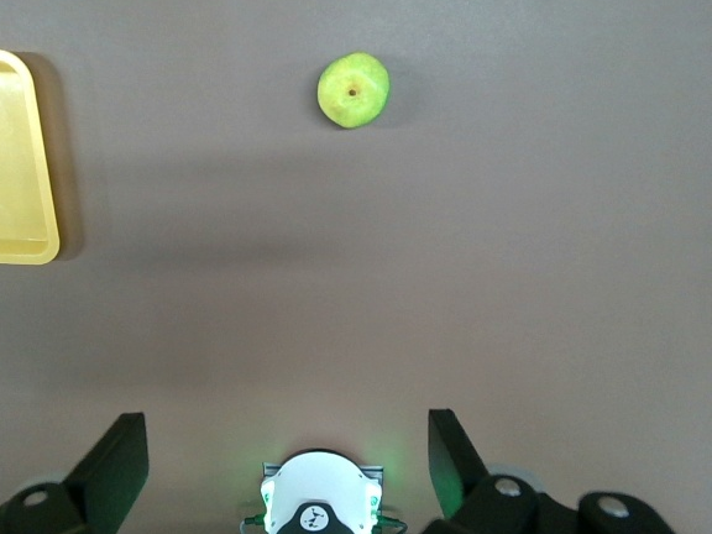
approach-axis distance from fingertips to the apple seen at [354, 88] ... 359 mm
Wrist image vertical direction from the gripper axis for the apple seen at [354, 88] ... up
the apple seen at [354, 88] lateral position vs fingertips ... 50 mm to the right
